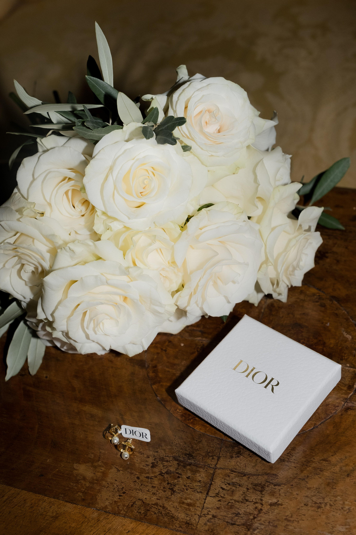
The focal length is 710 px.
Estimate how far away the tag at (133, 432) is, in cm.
56.2
